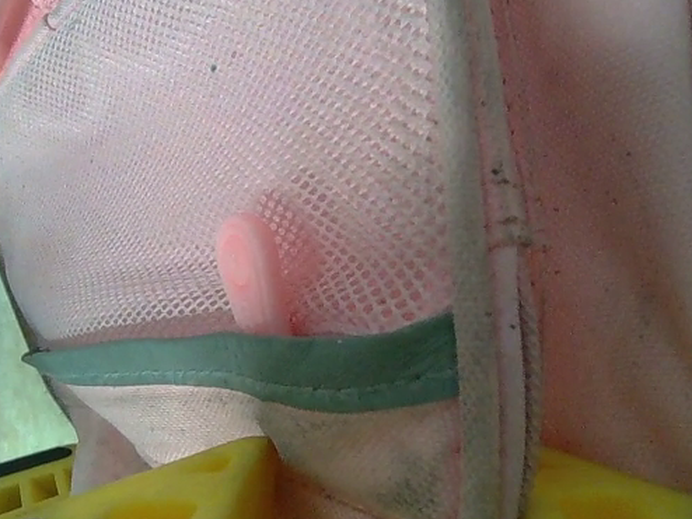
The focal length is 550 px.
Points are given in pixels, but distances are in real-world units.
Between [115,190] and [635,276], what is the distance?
0.110m

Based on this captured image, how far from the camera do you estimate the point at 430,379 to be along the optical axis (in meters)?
0.066

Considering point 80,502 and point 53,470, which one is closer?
point 80,502

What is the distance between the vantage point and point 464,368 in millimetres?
62

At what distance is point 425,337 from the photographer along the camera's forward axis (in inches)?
2.68

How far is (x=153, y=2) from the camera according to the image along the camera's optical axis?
0.351 feet

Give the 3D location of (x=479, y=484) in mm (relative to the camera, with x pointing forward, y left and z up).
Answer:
(62, -15, -25)

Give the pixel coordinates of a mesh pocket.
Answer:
(202, 123)

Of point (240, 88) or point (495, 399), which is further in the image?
point (240, 88)

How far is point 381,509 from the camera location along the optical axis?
0.234 feet

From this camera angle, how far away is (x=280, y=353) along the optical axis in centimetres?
8.4

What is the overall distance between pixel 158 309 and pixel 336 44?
69mm

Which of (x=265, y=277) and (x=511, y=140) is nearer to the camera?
(x=511, y=140)

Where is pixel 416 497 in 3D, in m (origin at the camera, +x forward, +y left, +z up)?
(0.067, -0.009, -0.029)

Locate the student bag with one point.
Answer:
(593, 123)

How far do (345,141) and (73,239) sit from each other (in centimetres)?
9.9

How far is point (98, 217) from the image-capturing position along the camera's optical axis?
5.31 inches

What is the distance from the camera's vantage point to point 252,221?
0.093 metres
